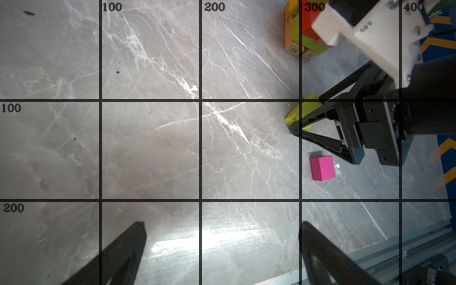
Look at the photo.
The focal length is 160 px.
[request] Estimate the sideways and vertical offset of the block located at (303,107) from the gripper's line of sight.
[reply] Depth aside, aligning with the block located at (303,107) needs a move of 0.114 m right and 0.027 m up.
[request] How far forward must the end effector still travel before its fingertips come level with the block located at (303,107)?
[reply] To be level with the block located at (303,107), the gripper must still advance 0.151 m.
